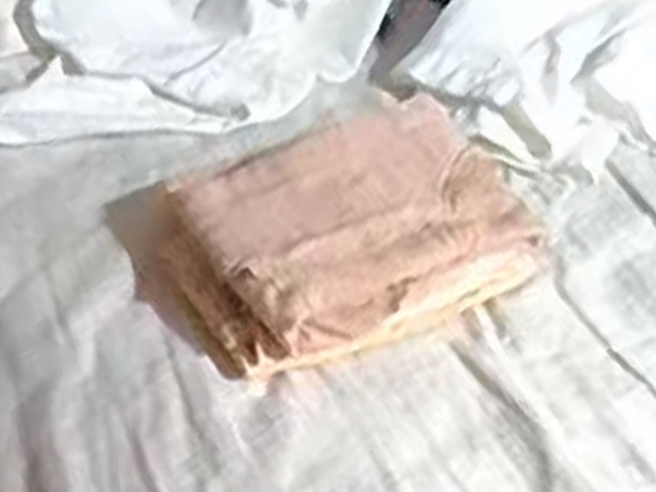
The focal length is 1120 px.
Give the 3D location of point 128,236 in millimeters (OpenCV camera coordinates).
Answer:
(-96, -4, 547)

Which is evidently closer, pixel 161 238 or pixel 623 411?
pixel 623 411

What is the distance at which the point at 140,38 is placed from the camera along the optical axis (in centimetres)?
66.3

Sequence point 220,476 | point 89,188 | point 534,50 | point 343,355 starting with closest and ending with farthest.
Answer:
1. point 220,476
2. point 343,355
3. point 89,188
4. point 534,50

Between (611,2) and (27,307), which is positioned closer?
(27,307)

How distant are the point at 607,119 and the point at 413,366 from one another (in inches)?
9.06

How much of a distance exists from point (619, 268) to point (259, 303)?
0.188 meters

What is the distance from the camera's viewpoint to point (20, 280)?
0.535 metres

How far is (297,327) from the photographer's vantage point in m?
0.464

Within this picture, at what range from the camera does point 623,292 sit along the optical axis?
0.533m

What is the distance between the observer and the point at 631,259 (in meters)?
0.551

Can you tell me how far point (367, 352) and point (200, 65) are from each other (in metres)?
0.245

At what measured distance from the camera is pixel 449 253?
49.2 cm

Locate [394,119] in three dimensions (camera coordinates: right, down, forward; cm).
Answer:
(3.3, -6.2, 55.1)

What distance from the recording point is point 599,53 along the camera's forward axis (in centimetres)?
67.0

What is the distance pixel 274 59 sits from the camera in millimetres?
668

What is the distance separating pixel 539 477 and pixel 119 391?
0.177 m

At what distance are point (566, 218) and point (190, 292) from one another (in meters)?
0.199

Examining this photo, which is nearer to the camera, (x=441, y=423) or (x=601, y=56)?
(x=441, y=423)

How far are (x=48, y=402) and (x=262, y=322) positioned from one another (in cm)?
9.8

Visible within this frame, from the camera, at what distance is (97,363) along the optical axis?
19.38 inches

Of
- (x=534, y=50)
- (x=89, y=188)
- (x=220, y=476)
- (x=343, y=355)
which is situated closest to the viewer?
(x=220, y=476)

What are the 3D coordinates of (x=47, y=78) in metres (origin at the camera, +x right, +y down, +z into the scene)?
(-0.158, -0.094, 0.641)
